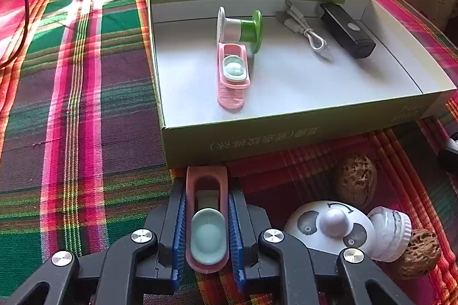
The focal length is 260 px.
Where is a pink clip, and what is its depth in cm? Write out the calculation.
Position in the image: (232, 57)
Endpoints: (217, 76), (248, 76)
Apparent size = 248 - 217 = 31 px
Actual size ≈ 1.8 cm
Distance = focal length × actual size / apparent size = 260 × 1.8 / 31 = 15.1 cm
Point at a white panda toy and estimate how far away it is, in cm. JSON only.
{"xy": [329, 226], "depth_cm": 9.6}
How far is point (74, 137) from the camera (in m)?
0.145
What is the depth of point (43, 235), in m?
0.107
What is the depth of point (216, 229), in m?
0.101
